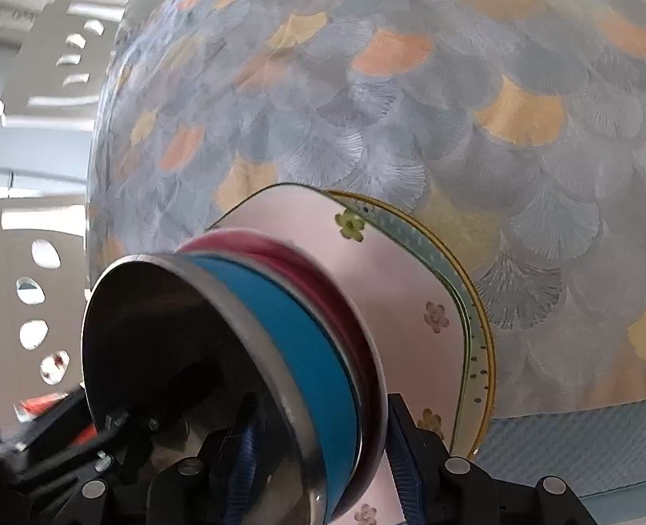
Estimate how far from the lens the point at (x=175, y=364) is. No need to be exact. The point at (x=175, y=364) lies at roughly 13 cm from the camera.
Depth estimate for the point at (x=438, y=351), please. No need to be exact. The distance from the camera to the point at (x=438, y=351) is 13 cm.
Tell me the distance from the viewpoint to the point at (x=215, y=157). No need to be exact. The point at (x=215, y=157) appears at a camera distance of 24 cm.
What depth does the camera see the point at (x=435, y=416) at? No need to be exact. Seen from the camera, the point at (x=435, y=416) lies at a depth of 13 cm.
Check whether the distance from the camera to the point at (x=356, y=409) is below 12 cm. Yes
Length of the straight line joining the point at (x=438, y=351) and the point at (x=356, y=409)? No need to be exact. The point at (x=356, y=409) lies at a distance from the point at (x=438, y=351) of about 5 cm.
